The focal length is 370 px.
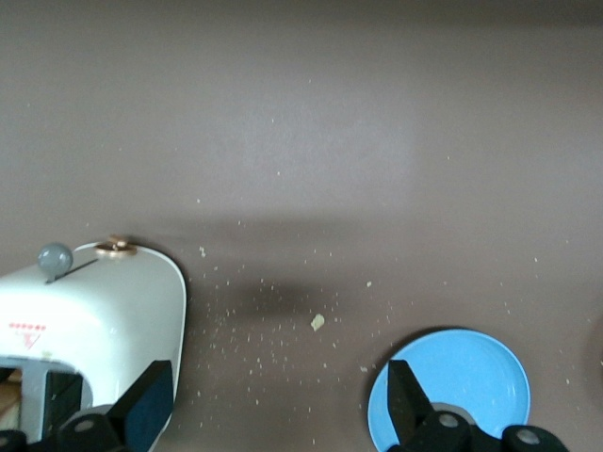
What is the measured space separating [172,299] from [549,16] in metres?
0.506

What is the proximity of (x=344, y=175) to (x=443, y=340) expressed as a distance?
0.756ft

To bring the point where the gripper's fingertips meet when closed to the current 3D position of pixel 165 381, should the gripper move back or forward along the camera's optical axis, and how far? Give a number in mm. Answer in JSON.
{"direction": "back", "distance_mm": 21}

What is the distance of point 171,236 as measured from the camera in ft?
1.335

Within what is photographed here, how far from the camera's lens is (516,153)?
418mm

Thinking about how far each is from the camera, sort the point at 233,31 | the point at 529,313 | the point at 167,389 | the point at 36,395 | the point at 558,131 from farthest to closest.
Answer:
the point at 529,313, the point at 558,131, the point at 233,31, the point at 36,395, the point at 167,389

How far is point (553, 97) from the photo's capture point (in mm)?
412

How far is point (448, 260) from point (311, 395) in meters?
0.232

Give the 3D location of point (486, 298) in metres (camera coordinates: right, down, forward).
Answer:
(0.221, 0.084, 0.440)

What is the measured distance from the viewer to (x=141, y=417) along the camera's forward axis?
12.2 centimetres

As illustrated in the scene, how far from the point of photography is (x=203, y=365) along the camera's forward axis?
0.430 metres

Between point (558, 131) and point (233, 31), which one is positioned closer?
point (233, 31)

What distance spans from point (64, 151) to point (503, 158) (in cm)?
48.8

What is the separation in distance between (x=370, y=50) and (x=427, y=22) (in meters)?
0.069

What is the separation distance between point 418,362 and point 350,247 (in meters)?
0.166

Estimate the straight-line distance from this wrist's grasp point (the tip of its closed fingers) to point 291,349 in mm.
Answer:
281

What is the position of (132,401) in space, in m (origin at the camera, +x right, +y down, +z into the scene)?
(-0.056, 0.056, 0.117)

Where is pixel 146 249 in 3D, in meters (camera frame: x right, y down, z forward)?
(-0.172, 0.021, 0.395)

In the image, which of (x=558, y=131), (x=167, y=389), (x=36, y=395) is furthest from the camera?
(x=558, y=131)

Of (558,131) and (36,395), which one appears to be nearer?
(36,395)

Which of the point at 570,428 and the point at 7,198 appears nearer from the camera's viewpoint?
the point at 7,198

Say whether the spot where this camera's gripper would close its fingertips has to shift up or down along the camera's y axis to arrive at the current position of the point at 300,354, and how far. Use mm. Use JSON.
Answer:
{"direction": "down", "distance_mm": 87}

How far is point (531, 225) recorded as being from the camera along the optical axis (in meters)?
0.431

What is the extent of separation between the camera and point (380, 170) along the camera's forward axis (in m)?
0.411

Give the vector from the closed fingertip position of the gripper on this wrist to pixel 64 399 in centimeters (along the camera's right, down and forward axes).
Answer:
(-17.8, 7.1, 11.9)

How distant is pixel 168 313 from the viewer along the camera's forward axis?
1.142ft

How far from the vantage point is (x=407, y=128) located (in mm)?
407
